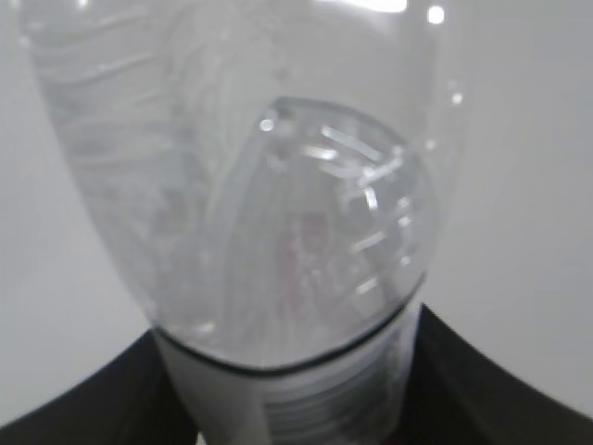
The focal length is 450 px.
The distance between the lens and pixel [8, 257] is 301 mm.
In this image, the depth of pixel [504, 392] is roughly 71 mm.
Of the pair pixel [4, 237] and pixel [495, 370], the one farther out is pixel [4, 237].
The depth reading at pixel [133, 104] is 329 mm.
